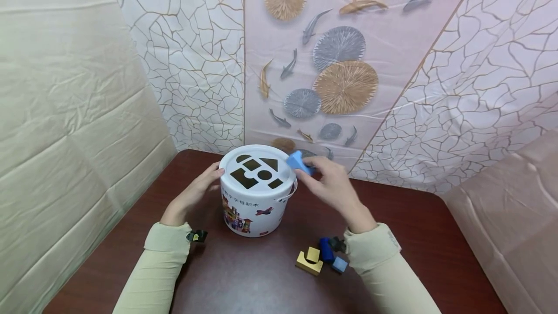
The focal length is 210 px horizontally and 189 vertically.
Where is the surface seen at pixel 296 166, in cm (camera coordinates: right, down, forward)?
(4.6, 2.3, 44.0)

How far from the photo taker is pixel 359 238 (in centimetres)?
35.7

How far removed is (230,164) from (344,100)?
0.340 m

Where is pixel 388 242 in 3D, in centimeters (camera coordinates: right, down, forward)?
(19.2, 16.0, 35.5)

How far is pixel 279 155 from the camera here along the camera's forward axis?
0.541 m

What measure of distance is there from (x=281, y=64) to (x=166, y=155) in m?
0.539

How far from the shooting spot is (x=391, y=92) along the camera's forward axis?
1.678 feet

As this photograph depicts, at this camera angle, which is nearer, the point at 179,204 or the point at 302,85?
the point at 179,204

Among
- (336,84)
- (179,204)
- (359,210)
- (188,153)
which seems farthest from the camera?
(188,153)

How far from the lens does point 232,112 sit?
0.650 m

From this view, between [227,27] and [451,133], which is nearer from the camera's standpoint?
[227,27]

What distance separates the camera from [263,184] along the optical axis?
18.37 inches

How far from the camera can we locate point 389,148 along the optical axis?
2.098ft

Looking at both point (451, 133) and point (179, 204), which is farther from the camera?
point (451, 133)

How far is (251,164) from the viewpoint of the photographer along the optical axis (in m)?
0.511

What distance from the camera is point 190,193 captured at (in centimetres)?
44.5

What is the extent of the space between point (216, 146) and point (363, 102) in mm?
523

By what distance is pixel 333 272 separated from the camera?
1.727 ft

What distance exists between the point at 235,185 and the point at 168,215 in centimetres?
15.2

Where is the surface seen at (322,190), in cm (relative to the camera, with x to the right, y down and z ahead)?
(8.8, 7.0, 38.9)

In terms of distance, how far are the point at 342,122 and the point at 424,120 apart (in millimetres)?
204

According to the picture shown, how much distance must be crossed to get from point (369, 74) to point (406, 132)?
0.224m

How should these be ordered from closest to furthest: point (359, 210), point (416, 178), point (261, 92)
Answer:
point (359, 210) < point (261, 92) < point (416, 178)
